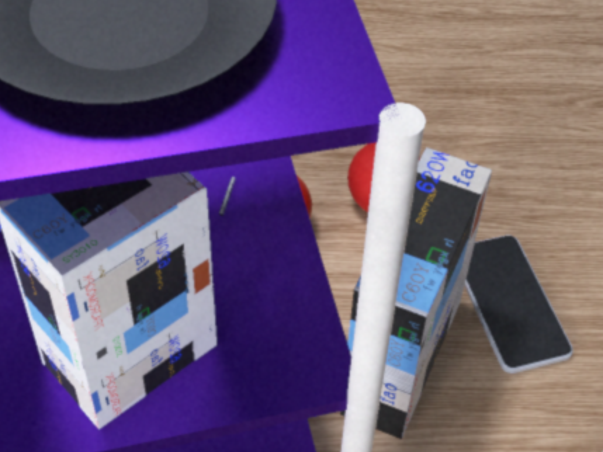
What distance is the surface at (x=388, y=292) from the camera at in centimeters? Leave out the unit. 58
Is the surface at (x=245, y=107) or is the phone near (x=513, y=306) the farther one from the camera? phone near (x=513, y=306)
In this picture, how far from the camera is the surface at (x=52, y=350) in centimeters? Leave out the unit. 66
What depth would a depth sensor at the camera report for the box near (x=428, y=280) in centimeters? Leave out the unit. 83
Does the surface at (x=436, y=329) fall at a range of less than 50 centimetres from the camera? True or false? False
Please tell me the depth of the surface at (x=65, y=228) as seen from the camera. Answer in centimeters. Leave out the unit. 57
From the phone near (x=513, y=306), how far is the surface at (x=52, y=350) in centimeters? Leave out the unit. 53
